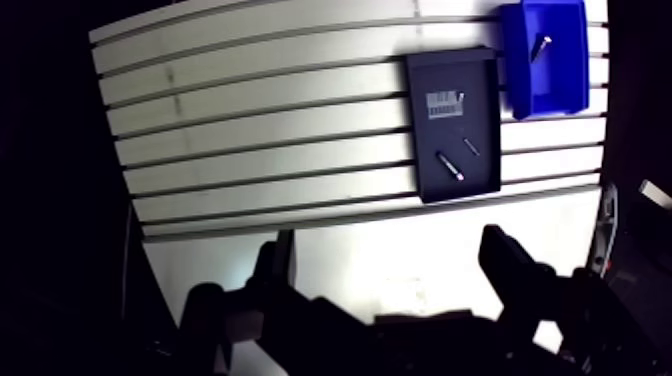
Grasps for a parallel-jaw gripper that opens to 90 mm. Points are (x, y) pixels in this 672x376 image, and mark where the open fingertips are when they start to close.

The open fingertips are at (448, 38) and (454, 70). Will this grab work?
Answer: Yes

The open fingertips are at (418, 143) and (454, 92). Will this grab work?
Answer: No

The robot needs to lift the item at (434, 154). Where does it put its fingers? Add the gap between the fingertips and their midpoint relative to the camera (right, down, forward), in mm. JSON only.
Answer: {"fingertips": [[404, 130], [465, 122]], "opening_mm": 90, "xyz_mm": [160, -92, 517]}

